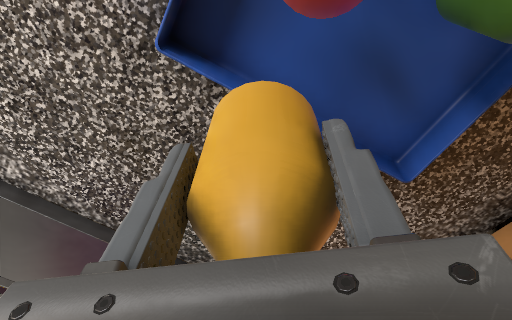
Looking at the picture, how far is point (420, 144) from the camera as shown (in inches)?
16.79

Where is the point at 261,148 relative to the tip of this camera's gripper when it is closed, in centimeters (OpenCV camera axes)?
(0.1, 0.1, -4.1)

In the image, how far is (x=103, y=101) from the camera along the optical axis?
1.399 feet

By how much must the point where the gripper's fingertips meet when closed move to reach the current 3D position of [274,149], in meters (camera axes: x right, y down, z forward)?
(0.005, 0.002, -0.041)

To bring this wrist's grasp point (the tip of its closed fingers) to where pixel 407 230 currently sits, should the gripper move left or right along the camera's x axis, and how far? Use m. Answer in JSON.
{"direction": "right", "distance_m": 0.039}

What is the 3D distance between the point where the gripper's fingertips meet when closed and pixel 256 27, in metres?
0.255

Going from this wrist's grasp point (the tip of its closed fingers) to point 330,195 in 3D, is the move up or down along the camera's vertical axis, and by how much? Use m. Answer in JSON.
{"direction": "down", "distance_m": 0.019}

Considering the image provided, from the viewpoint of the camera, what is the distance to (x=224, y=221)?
0.355ft

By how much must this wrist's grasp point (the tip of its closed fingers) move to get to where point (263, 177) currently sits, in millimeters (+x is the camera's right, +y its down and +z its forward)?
(1, 11, -45)

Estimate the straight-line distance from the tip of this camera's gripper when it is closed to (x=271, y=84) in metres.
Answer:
0.038

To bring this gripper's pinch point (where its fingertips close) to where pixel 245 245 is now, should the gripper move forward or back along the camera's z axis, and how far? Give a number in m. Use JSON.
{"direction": "back", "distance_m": 0.054}

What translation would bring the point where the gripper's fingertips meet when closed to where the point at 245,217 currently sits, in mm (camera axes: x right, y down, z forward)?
(-5, 25, -49)

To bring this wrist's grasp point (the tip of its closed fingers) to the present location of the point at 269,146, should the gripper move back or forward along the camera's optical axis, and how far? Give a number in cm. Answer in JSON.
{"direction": "back", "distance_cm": 3.9}

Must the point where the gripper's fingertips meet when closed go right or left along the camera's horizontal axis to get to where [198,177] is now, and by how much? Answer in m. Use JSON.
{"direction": "left", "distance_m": 0.023}

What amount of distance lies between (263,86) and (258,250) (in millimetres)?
94

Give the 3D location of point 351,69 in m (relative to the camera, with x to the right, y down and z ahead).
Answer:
(0.117, -0.111, 0.384)

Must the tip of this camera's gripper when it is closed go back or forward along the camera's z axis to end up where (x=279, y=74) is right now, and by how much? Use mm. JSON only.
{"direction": "forward", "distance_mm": 237}

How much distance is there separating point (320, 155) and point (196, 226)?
58mm

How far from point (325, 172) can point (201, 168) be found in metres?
0.048

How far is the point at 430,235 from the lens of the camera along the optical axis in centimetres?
53.5
